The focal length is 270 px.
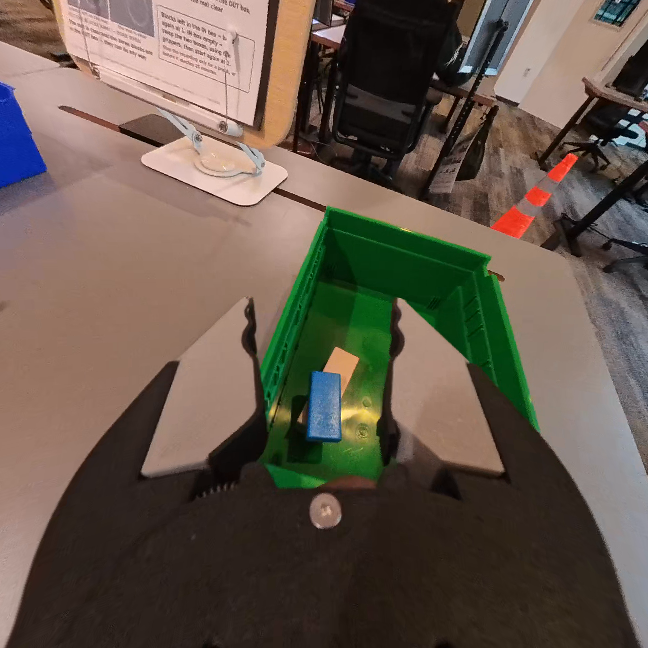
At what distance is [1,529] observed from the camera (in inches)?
7.60

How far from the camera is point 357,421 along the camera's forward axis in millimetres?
288

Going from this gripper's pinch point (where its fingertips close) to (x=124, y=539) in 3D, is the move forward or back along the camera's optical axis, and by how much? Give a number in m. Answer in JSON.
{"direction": "back", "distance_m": 0.104}

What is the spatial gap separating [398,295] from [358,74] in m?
1.677

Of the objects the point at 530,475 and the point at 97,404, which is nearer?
the point at 530,475

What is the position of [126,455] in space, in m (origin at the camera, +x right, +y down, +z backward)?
(-0.045, 0.030, -0.062)

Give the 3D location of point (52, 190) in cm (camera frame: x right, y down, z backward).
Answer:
(-39.6, -19.4, -39.6)

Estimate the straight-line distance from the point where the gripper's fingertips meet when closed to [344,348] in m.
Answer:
0.192

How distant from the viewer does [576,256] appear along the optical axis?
85.65 inches

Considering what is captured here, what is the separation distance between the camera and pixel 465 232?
56.1 cm

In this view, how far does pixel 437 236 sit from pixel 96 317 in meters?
0.550

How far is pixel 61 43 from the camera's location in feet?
8.437

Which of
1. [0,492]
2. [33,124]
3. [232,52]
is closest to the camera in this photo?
[0,492]

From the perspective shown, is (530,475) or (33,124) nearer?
(530,475)

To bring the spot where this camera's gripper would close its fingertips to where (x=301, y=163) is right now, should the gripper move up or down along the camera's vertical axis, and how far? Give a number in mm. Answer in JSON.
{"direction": "up", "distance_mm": 335}

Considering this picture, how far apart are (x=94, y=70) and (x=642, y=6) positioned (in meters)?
6.956

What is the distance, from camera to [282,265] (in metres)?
0.402

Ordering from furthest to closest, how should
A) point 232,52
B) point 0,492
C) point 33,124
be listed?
point 33,124 → point 232,52 → point 0,492

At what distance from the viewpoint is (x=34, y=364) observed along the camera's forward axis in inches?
10.17

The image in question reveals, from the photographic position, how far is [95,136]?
49.8 centimetres

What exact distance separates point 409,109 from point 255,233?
1653mm

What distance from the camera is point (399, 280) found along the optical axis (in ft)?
1.267

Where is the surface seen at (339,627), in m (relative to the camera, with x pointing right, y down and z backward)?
(0.002, 0.042, -0.038)

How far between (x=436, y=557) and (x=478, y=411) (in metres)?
0.040

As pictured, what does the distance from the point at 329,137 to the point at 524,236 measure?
73.22 inches

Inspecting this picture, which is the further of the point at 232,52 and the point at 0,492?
the point at 232,52

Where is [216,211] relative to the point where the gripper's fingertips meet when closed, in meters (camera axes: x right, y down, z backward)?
(-0.175, -0.169, -0.291)
